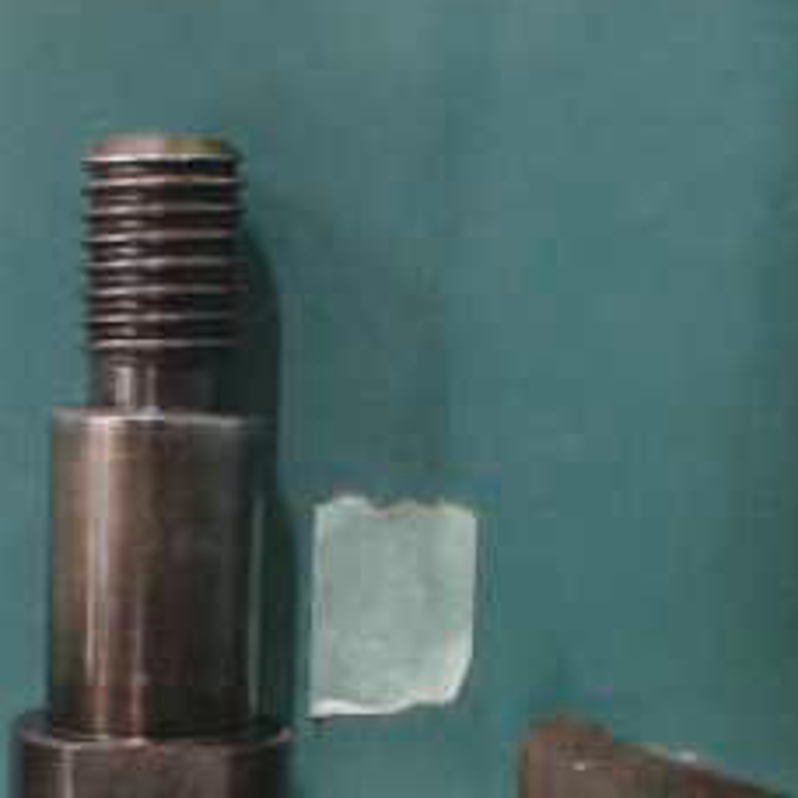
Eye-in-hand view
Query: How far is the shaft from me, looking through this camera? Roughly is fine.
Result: Around 6 inches.
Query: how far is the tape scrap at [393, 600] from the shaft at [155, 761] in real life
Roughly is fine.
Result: Around 1 inch.
